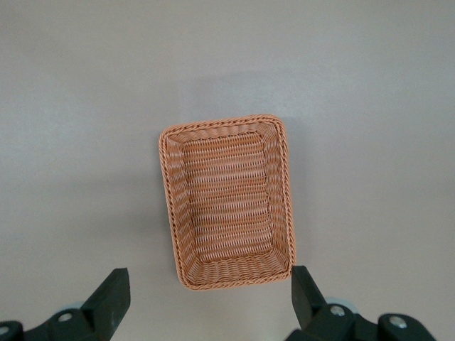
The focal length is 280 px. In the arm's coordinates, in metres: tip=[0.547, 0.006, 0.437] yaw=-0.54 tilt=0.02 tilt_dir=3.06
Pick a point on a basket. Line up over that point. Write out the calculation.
Basket: at (225, 167)
Going straight down, the gripper lands at: (225, 174)
Offset right in the image ≈ 0.000 m
Offset up in the image ≈ 0.016 m
Image right, in the arm's axes = (cos(yaw), sin(yaw)) = (cos(-0.54), sin(-0.54)) = (0.858, -0.514)
Image up, in the arm's axes = (-sin(yaw), cos(yaw)) = (0.514, 0.858)
Move = offset right × image right + offset up × image up = 0.000 × (0.858, -0.514) + 0.016 × (0.514, 0.858) = (0.008, 0.014) m
Target = tip + move = (0.547, 0.006) + (0.008, 0.014) = (0.555, 0.020) m
Distance to move = √(0.008² + 0.014²) = 0.016 m
Lined up to begin with (within 0.02 m)? 0.016 < 0.02, so yes
